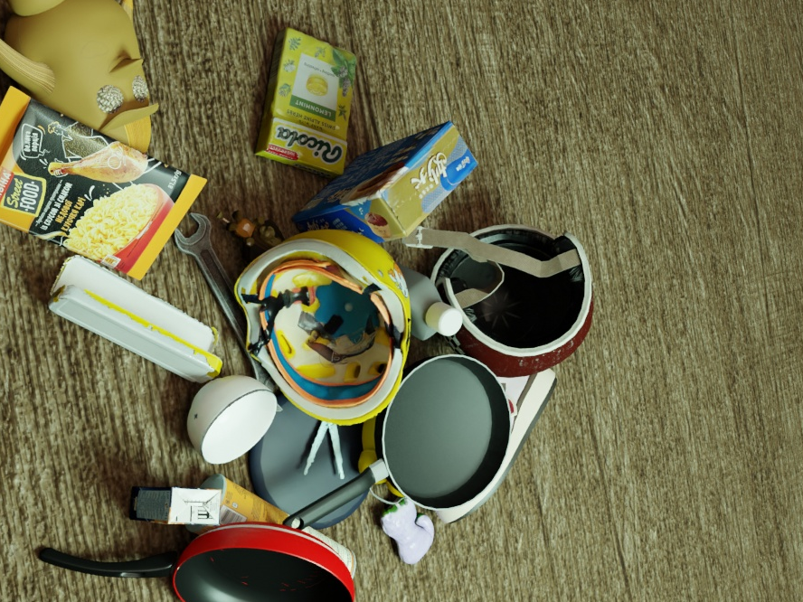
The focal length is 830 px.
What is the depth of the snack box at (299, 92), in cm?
111.6
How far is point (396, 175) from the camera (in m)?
1.038
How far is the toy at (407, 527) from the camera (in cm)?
116.9
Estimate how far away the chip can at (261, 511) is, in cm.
103.2
